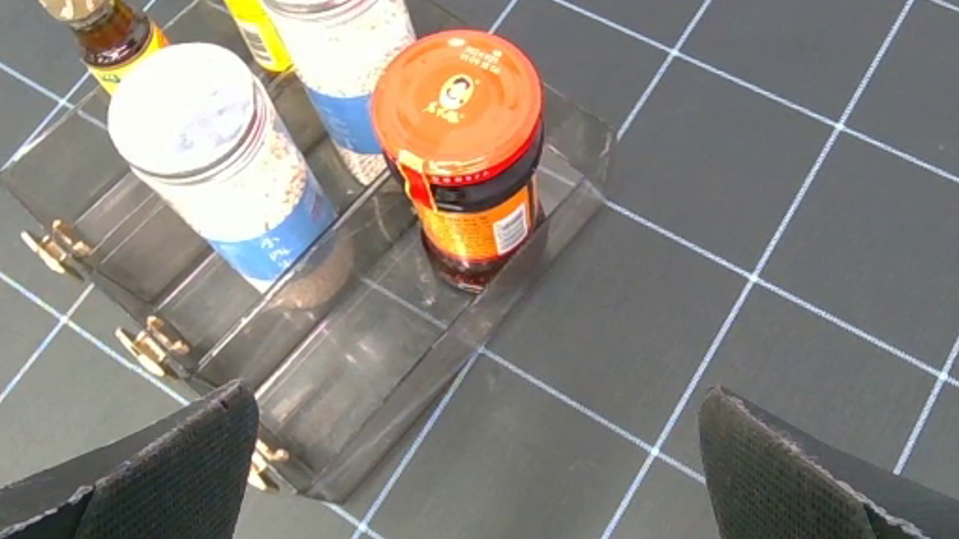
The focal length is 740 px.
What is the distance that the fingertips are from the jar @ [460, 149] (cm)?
14.6 cm.

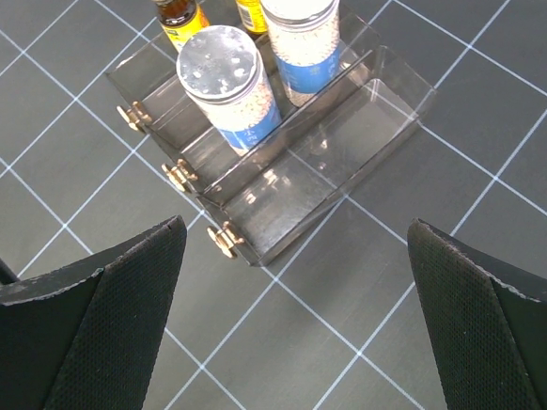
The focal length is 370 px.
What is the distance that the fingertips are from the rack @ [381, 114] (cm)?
27.2 cm.

